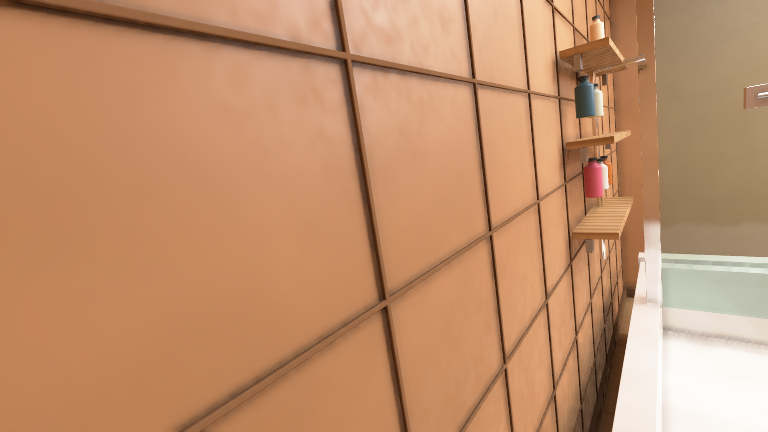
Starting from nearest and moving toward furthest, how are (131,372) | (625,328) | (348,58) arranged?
(131,372) → (348,58) → (625,328)

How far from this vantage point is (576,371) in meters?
1.331

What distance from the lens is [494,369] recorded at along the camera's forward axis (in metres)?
0.712

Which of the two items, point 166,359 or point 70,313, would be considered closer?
point 70,313

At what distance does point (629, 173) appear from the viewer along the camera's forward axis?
102.78 inches

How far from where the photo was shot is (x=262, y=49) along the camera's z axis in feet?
1.030

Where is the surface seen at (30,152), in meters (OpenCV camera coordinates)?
(-0.206, -0.037, 0.198)

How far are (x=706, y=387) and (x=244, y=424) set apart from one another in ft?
7.096

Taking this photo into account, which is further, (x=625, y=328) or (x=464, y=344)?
(x=625, y=328)

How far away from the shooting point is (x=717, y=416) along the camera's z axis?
1.425 m

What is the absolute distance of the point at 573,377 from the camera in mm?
1288

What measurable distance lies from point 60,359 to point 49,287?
45 millimetres

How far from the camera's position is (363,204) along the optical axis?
414mm

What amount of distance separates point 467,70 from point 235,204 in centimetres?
52.4

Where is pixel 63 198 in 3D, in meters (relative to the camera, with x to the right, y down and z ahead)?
(-0.196, -0.011, 0.208)

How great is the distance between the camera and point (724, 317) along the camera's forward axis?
73.85 inches

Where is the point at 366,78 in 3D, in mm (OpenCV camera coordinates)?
(-22, -171, 423)

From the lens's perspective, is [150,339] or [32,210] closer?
[32,210]

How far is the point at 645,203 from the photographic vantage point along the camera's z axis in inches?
61.42

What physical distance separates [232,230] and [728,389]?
2.259m

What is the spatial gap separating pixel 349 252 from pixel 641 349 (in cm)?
145.4

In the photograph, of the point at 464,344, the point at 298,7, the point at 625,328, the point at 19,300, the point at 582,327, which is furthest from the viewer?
the point at 625,328

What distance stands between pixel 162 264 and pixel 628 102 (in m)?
3.136
